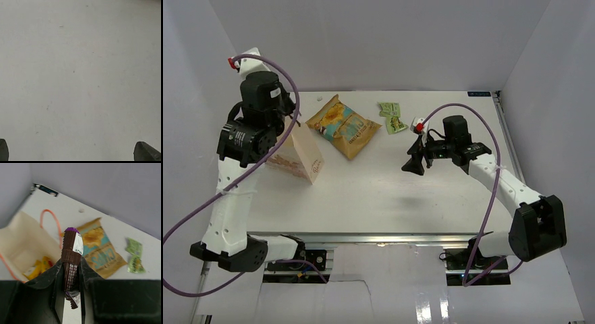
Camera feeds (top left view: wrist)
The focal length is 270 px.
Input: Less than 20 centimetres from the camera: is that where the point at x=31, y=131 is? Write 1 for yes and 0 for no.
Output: 0
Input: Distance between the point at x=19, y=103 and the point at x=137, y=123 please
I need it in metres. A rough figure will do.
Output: 0.15 metres
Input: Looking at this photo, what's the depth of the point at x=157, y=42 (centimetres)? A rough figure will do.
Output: 35 centimetres
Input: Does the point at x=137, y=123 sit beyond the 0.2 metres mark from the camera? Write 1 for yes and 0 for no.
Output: 1
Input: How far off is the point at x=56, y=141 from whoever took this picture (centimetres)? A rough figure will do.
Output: 32 centimetres
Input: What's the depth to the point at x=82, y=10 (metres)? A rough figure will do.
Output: 0.38 metres
